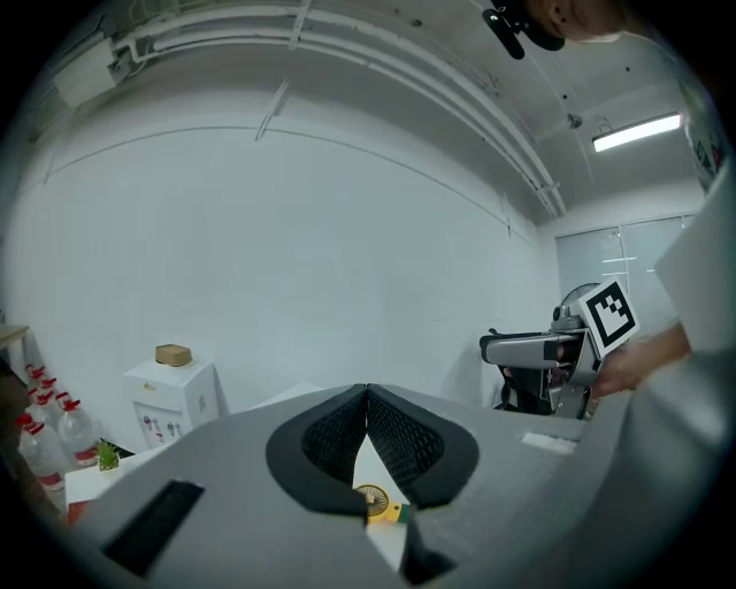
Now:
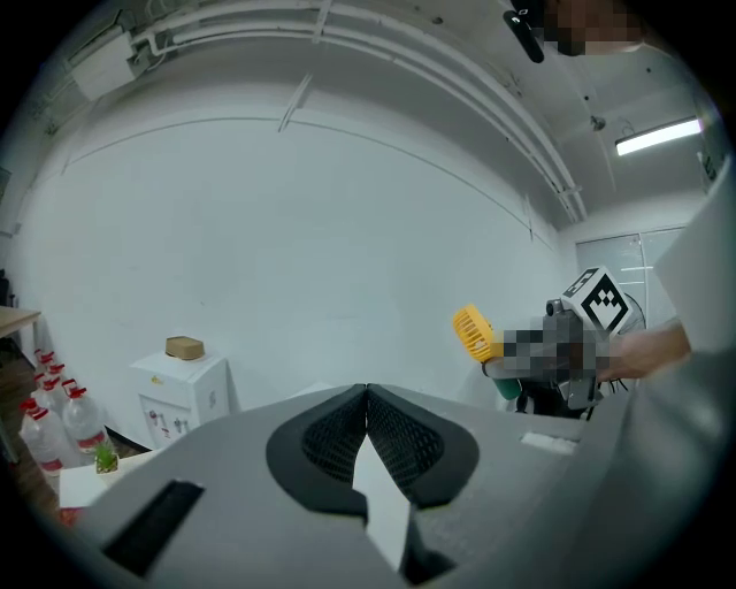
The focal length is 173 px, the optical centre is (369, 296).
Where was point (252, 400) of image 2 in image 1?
[239, 404]
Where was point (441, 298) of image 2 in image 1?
[418, 298]
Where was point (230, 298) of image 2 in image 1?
[214, 305]
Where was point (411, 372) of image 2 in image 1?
[392, 370]
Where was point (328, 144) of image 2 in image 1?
[306, 152]
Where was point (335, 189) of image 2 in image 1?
[312, 196]
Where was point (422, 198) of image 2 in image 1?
[398, 202]
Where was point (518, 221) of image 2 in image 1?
[496, 220]
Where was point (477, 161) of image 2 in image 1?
[455, 163]
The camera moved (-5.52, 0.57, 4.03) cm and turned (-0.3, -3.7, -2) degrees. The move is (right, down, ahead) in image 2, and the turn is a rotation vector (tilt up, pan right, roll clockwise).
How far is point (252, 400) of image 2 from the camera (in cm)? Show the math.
Same point in image 1: (239, 404)
Lens distortion: too large to triangulate
Depth ~ 68.4 cm
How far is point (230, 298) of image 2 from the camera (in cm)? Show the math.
Same point in image 1: (214, 305)
Lens distortion: too large to triangulate
Depth ~ 66.7 cm
